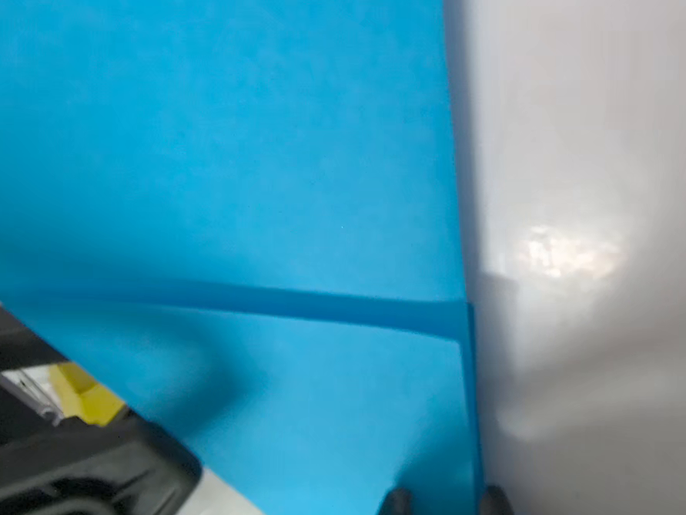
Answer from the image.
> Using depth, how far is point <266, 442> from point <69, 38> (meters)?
0.08 m
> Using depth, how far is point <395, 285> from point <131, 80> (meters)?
0.05 m
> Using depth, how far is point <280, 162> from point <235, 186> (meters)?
0.01 m
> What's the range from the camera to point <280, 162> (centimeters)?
It's roughly 8 cm from the lens.
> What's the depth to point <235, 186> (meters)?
Its depth is about 0.08 m.
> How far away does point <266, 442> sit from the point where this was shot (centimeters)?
Looks like 12 cm.
